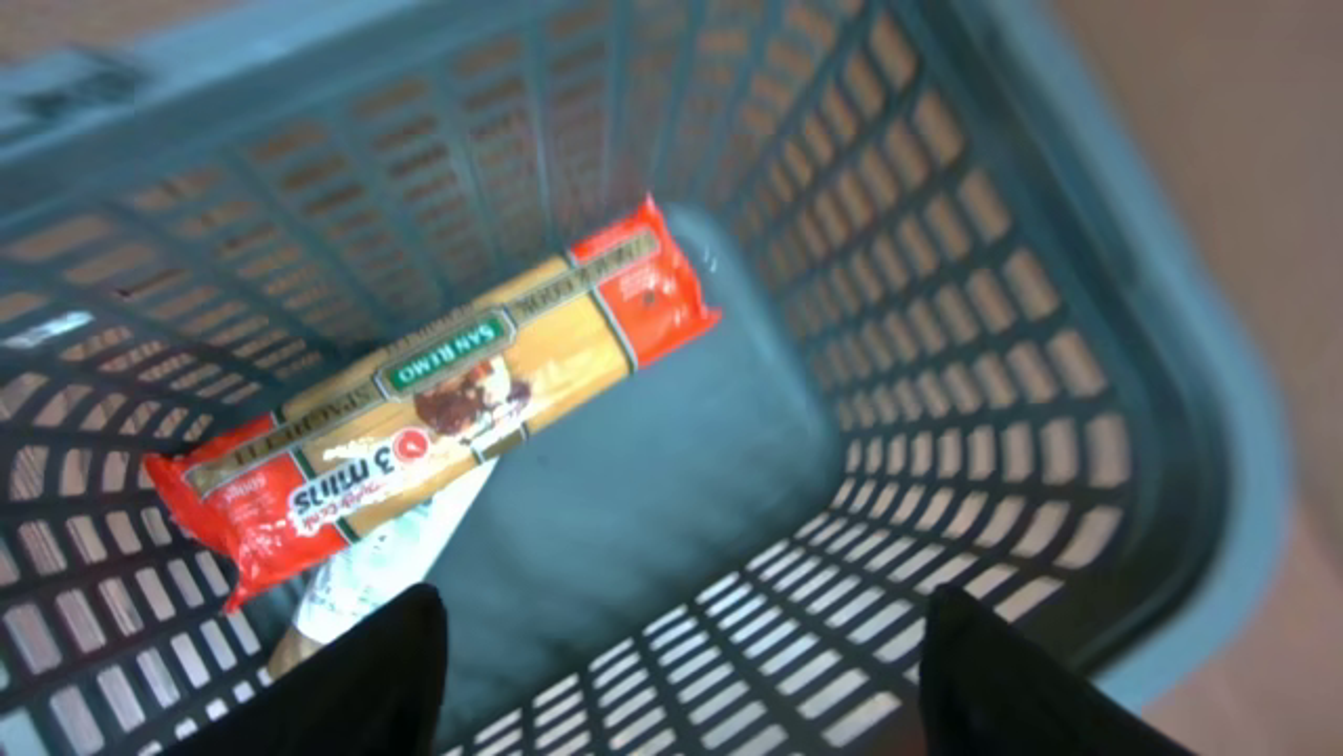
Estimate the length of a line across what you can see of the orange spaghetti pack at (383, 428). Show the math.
True span: about 29.5 cm
Opposite edges: (192, 532), (687, 263)
Span in pixels = sqrt((687 - 192)^2 + (532 - 263)^2) = 563 px
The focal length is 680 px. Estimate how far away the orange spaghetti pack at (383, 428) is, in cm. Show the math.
Depth = focal length * true span / span in pixels = 680 * 29.5 / 563 = 35.6 cm
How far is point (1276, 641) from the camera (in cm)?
53.1
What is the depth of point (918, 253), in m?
0.306
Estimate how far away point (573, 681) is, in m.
0.388
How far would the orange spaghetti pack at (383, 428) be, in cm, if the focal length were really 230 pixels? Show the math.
Depth = focal length * true span / span in pixels = 230 * 29.5 / 563 = 12.1 cm
